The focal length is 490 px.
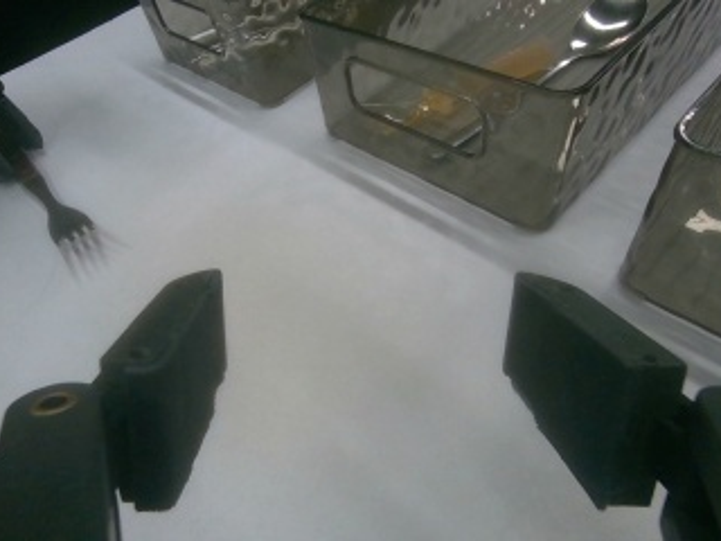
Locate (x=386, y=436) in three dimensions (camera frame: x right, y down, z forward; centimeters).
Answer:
(1.0, 6.4, 18.9)

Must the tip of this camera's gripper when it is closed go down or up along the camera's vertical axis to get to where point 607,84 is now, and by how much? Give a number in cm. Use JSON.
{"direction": "up", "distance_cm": 7.8}

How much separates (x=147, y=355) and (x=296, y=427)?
137 millimetres

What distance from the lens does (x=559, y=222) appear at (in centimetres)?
24.4

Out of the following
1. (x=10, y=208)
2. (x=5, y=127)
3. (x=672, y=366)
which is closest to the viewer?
(x=672, y=366)

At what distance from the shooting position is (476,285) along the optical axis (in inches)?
8.94

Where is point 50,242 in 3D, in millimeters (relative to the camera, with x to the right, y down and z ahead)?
(-187, -17, 280)

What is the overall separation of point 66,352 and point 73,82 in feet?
0.930

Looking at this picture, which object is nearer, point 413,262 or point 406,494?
point 406,494

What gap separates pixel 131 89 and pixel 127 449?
38.9cm

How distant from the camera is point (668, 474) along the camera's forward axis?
2.85 inches

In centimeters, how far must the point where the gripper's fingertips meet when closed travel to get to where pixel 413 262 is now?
12.9

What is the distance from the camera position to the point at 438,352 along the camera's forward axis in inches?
8.21

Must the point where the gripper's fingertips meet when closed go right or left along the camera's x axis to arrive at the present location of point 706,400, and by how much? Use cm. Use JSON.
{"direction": "right", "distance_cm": 4.6}

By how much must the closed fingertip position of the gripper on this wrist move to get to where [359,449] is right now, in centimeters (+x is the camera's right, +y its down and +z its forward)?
(0.0, 6.2, 7.4)

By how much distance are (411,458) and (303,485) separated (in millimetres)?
41

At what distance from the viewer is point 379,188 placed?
27.4cm

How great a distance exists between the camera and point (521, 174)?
21.9cm

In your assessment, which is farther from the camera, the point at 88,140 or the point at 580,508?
the point at 88,140

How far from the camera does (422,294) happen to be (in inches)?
8.96

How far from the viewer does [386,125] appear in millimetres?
263

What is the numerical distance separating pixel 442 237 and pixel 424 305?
0.041 m

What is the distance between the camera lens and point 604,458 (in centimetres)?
7.6

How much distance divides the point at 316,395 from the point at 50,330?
147mm

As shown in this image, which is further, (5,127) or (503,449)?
(5,127)

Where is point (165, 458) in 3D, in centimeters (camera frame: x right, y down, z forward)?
(-2.8, 2.7, 6.8)

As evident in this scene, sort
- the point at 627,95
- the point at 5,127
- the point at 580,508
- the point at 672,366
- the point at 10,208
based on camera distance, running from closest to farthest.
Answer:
1. the point at 672,366
2. the point at 580,508
3. the point at 627,95
4. the point at 10,208
5. the point at 5,127
